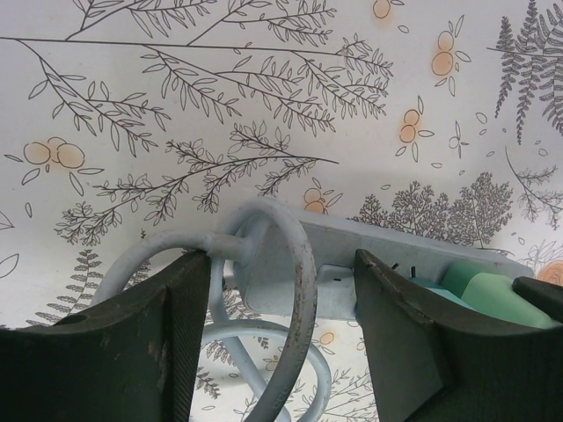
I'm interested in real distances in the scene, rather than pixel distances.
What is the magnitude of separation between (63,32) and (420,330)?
141 mm

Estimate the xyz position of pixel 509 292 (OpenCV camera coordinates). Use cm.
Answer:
(9.9, 3.4, 14.5)

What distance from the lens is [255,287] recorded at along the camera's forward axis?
0.14 m

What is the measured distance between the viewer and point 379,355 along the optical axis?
0.11 metres

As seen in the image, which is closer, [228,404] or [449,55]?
[449,55]

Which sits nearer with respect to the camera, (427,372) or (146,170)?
(427,372)

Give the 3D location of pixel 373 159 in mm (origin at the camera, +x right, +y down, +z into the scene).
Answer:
(48, -26, 172)

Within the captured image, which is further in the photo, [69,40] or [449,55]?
[449,55]

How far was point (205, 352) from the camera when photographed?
0.17 m

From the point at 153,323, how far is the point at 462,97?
180 millimetres

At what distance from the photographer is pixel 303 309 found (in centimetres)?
11.2

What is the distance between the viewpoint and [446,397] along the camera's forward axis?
0.07 meters

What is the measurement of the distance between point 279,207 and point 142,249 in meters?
0.06

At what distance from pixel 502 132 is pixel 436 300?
0.505ft

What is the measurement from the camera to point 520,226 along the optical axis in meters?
0.23

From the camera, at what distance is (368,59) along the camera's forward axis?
155 mm

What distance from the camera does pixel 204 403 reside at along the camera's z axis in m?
0.18
